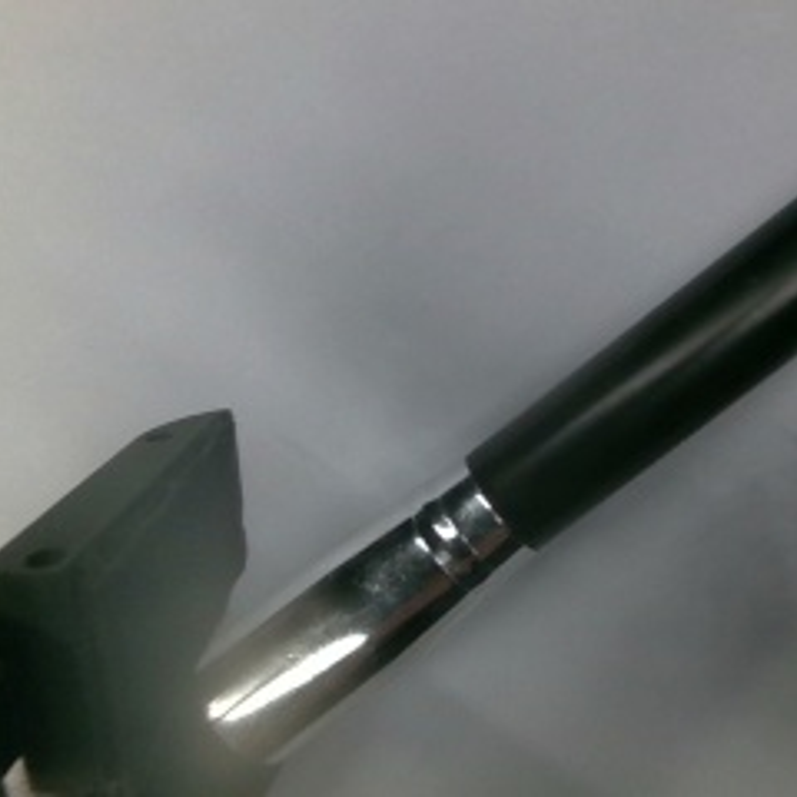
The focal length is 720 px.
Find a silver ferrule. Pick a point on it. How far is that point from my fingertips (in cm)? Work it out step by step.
Where the fingertips would meet: at (534, 439), depth: about 11.2 cm
Silver ferrule: at (290, 672), depth: about 9.2 cm
Ahead = object depth - fingertip depth = 9.2 - 11.2 = -2.0 cm
Right of the fingertips: about -3.3 cm
Down from the fingertips: about 2.9 cm
Total distance = sqrt(ahead^2 + right^2 + down^2) = sqrt((-2.0)^2 + (-3.3)^2 + 2.9^2) = 4.8 cm
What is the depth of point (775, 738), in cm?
11.0
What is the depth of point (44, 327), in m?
0.12
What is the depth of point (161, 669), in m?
0.07
